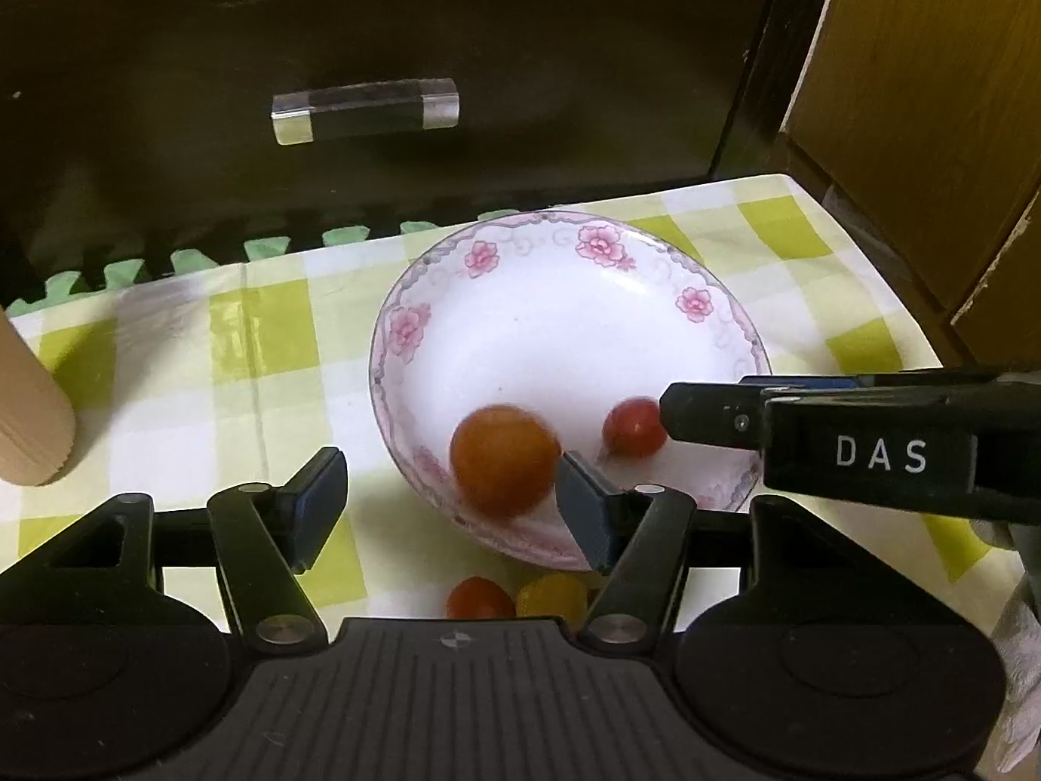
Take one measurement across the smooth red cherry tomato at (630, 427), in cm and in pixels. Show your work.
Real size ≈ 2.6 cm
Opposite edges: (623, 401), (640, 459)
Apparent size = √((640 − 623)² + (459 − 401)²) = 60 px
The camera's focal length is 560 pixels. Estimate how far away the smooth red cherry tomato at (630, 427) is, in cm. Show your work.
Depth = focal length × real size ÷ apparent size = 560 × 2.6 ÷ 60 = 24.3 cm
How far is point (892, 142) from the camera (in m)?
0.600
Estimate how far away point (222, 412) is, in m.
0.253
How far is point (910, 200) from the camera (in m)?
0.592
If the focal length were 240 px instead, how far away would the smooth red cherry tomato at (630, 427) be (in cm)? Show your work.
Depth = focal length × real size ÷ apparent size = 240 × 2.6 ÷ 60 = 10.4 cm
